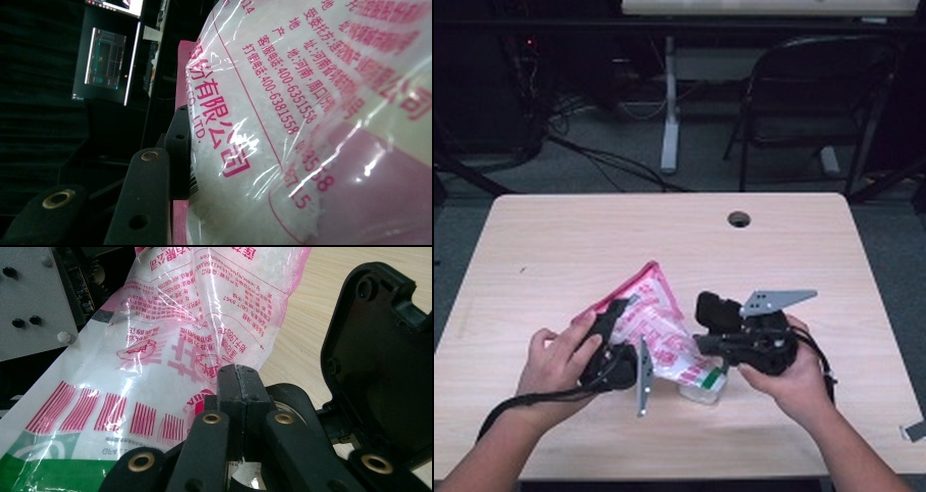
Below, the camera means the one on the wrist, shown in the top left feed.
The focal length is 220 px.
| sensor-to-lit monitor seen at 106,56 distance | 1429 millimetres |
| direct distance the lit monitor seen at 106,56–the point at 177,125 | 1554 millimetres |
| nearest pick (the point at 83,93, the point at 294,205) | the point at 294,205 |
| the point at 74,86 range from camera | 1443 millimetres |
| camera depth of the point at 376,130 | 58 millimetres |
